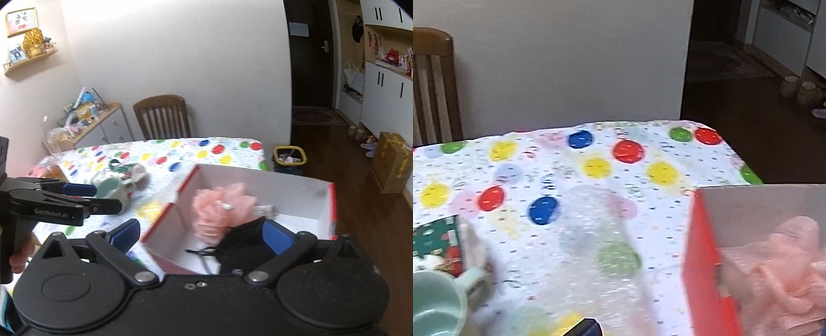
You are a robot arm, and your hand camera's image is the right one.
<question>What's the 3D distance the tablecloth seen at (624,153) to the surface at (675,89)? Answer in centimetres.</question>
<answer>roughly 92.1 centimetres</answer>
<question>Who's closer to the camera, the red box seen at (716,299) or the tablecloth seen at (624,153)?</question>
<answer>It looks like the red box is nearer.</answer>
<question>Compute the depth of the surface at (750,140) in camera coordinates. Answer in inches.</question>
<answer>Somewhere near 81.0 inches.</answer>
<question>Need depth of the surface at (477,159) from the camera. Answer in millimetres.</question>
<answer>575 millimetres, roughly.</answer>
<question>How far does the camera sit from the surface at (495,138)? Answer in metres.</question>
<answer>The surface at (495,138) sits about 0.618 metres away.</answer>
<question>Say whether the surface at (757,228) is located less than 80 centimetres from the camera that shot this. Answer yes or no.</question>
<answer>yes</answer>
